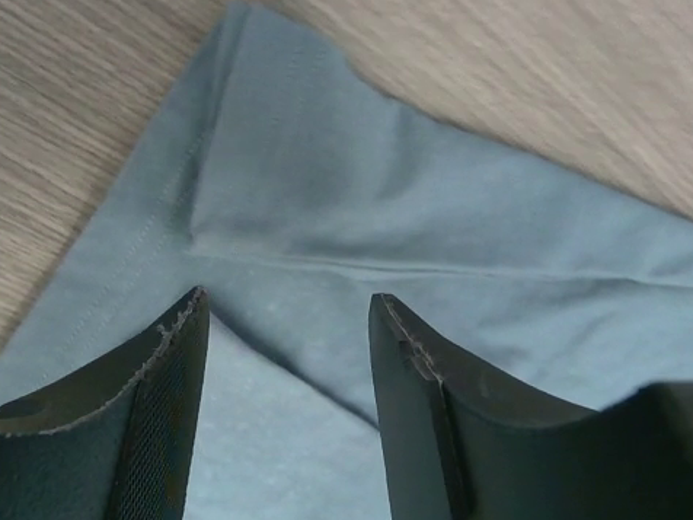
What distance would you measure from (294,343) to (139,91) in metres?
0.10

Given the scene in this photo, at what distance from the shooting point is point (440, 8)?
176mm

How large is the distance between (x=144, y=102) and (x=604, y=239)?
0.608ft

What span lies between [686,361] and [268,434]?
204 mm

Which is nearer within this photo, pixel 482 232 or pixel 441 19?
pixel 441 19

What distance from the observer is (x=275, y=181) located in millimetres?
184

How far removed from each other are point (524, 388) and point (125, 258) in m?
0.13

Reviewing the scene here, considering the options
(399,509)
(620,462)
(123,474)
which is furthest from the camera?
(399,509)

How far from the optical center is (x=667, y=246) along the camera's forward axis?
25.2 cm

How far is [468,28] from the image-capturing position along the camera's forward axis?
182 mm

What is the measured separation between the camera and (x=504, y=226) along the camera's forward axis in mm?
220

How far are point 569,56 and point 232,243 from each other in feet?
0.43

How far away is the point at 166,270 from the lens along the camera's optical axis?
0.604 ft

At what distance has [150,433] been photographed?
8.6 centimetres

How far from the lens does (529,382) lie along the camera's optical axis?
0.858ft

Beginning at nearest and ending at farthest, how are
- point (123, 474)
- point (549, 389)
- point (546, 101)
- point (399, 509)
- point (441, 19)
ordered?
point (123, 474) → point (399, 509) → point (441, 19) → point (546, 101) → point (549, 389)

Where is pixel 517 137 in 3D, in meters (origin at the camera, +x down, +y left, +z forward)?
(-0.044, -0.060, 0.205)

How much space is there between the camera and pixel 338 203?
19.4 centimetres

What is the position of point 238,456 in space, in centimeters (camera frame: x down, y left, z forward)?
(7.7, 4.3, 22.7)

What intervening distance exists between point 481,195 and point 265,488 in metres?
0.15

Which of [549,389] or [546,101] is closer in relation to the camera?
[546,101]

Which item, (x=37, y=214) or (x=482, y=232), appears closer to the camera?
(x=37, y=214)

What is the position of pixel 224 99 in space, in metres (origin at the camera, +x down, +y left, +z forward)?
(-0.048, 0.036, 0.167)
